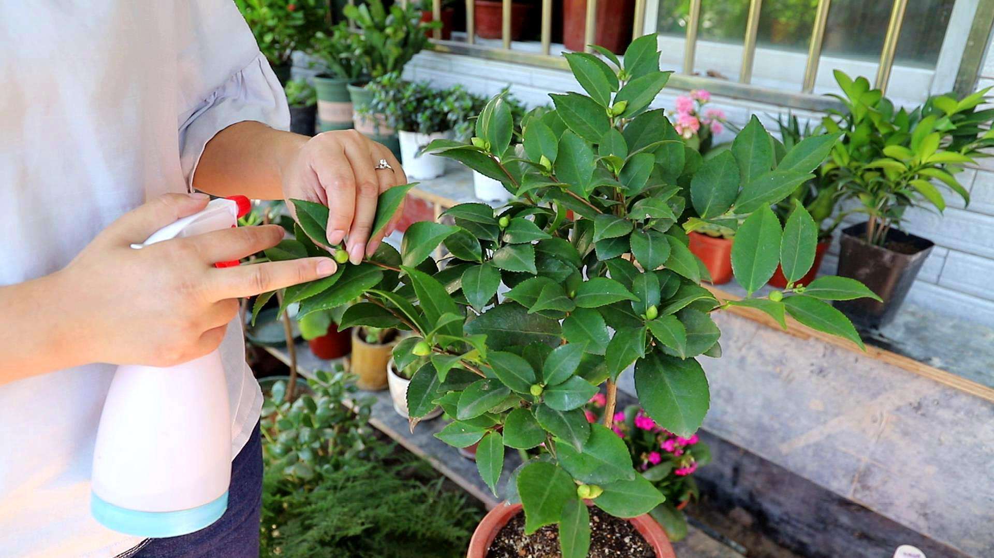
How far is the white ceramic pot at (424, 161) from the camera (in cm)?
188.4
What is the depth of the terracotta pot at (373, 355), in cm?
203.3
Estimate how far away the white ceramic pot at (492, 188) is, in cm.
168.5
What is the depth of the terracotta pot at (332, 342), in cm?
218.6
